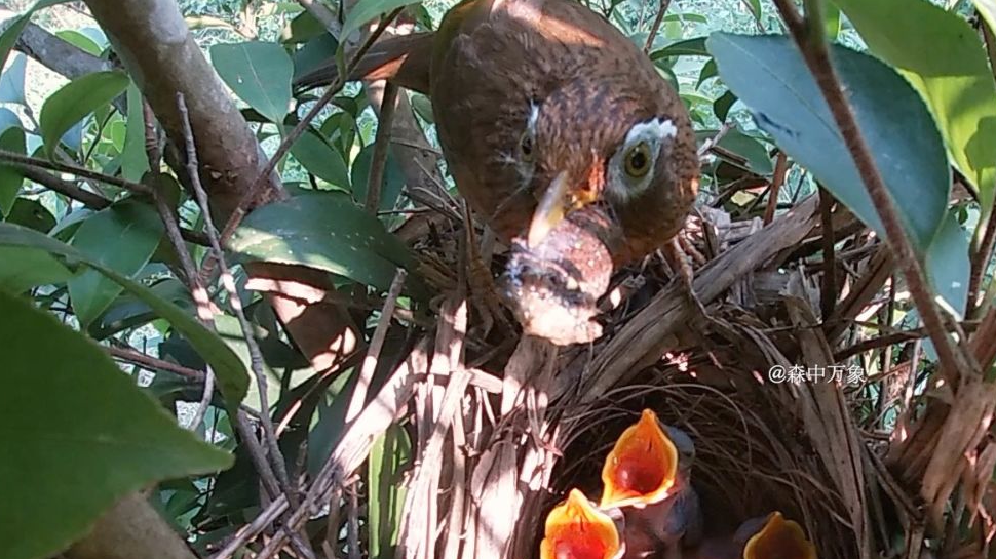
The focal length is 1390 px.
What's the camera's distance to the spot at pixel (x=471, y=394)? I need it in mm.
Roughly 321 mm.
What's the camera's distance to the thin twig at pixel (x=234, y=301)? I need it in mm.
Roughly 273 mm.
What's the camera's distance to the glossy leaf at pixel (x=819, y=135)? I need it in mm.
Roughly 220 mm.
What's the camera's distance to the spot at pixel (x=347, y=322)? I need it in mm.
Roughly 328 mm.
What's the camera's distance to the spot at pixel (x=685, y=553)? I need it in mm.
Roughly 375 mm.
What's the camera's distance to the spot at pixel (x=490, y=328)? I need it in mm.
Roughly 328 mm.
